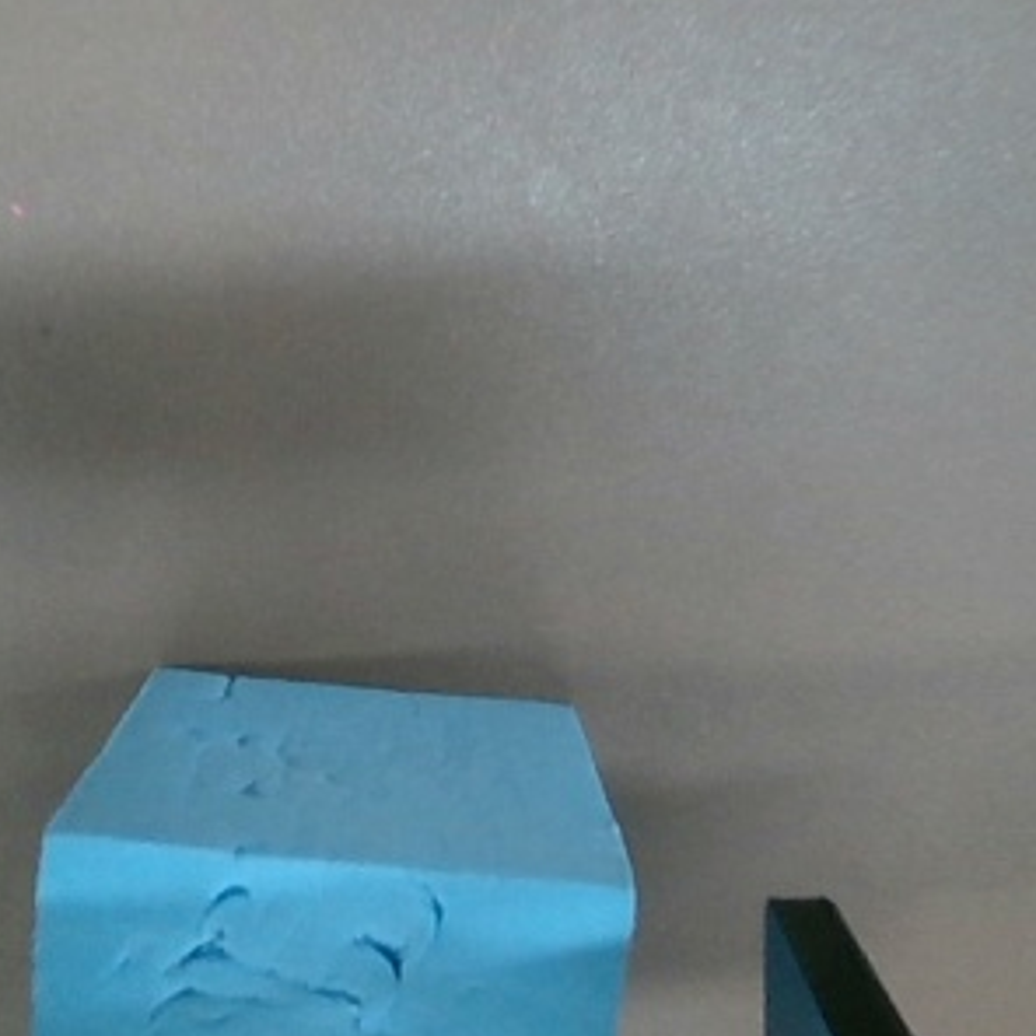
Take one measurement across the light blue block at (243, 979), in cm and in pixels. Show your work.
True size ≈ 5.9 cm
Endpoints: (37, 966), (617, 1004)
Size in pixels = √((617 − 37)² + (1004 − 966)²) = 581 px
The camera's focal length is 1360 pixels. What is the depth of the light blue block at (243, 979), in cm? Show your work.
Depth = focal length × true size / size in pixels = 1360 × 5.9 / 581 = 13.8 cm
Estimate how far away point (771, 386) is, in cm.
19.0
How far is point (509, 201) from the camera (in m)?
0.185
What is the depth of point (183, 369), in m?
0.187
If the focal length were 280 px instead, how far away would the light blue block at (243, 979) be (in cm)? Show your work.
Depth = focal length × true size / size in pixels = 280 × 5.9 / 581 = 2.8 cm
